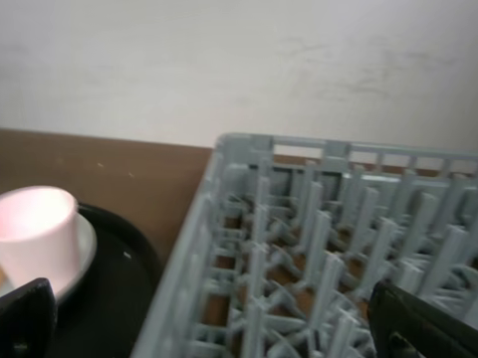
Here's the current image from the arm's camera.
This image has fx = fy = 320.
> Suppose the photo fades out column by column, beginning on the left. Is the pink cup gone before the middle of the picture?
yes
> Swinging the camera right or left would put the pink cup closer to the centre of view. Which is it?
left
